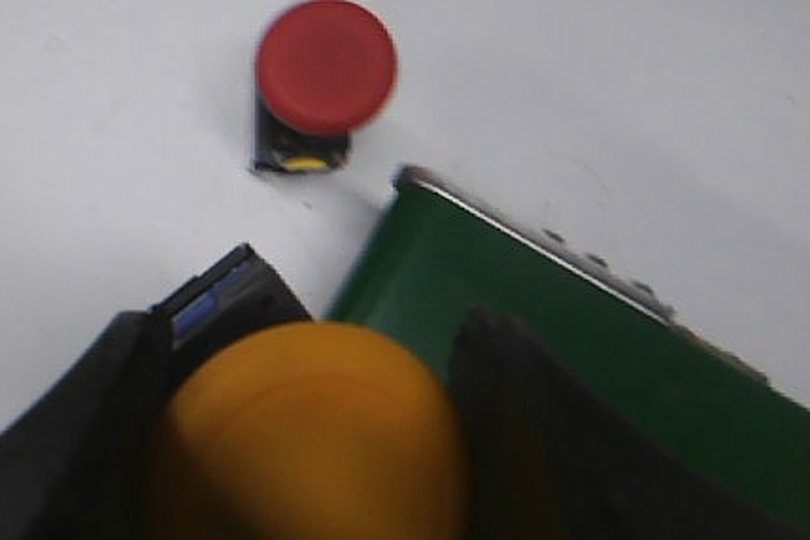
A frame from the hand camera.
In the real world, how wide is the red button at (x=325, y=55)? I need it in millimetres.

36 mm.

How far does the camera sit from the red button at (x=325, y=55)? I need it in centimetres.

24.1 cm.

